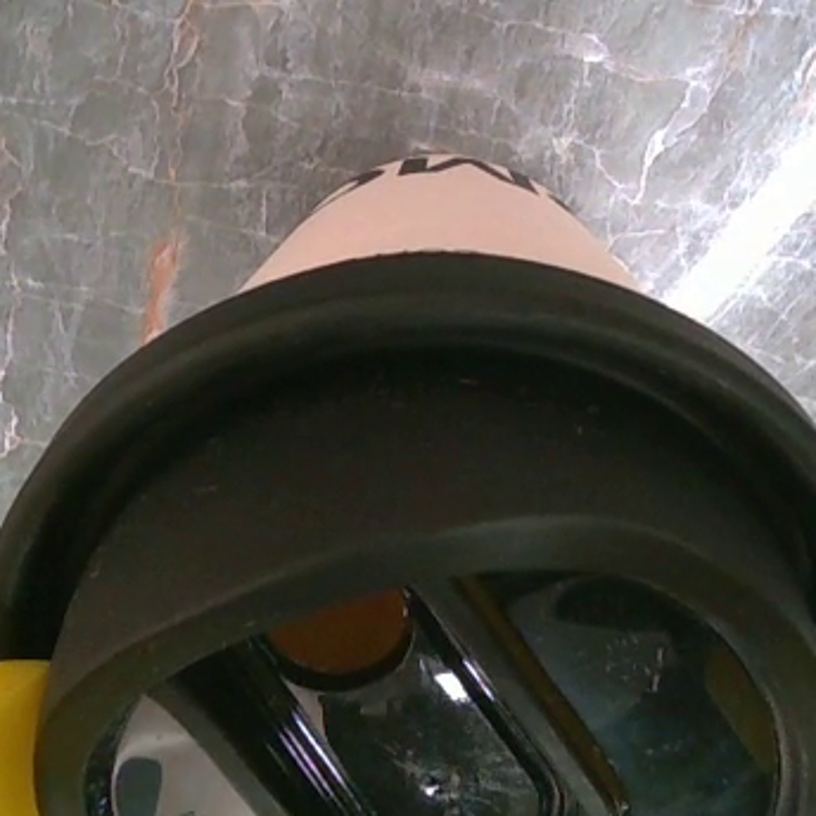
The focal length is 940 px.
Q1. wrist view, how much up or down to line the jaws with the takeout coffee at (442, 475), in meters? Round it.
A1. 0.03 up

